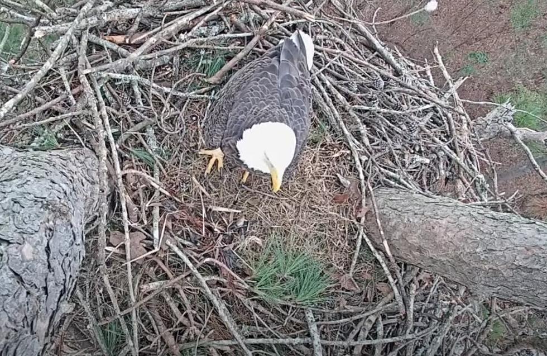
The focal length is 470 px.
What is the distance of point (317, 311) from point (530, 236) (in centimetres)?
110

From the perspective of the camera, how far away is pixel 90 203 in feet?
6.30

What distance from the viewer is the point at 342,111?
272cm

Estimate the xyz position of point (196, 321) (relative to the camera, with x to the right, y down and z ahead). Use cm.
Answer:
(-38, 71, 232)

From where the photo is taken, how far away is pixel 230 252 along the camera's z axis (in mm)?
2418

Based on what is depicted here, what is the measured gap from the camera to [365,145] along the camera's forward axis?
264 cm

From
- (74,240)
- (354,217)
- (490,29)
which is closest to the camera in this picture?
(74,240)

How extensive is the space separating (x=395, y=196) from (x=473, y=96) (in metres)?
1.89

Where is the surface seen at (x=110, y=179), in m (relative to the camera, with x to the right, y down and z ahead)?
(-0.78, 0.01, 2.26)

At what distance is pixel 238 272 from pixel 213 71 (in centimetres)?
112

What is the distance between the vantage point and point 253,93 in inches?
93.4

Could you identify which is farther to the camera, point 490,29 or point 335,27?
point 490,29

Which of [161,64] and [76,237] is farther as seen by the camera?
[161,64]

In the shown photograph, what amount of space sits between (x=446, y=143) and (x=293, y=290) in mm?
1304

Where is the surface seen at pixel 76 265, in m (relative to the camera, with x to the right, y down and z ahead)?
(-0.62, 0.27, 1.47)

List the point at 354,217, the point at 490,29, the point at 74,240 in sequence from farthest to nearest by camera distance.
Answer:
the point at 490,29
the point at 354,217
the point at 74,240

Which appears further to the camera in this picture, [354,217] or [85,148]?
[354,217]

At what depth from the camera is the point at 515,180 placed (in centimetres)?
396

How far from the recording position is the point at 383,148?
2.73 meters

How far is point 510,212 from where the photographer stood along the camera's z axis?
2797mm

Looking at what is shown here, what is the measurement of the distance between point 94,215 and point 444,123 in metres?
2.11

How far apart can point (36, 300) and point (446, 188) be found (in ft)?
7.91

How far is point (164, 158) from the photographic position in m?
2.45
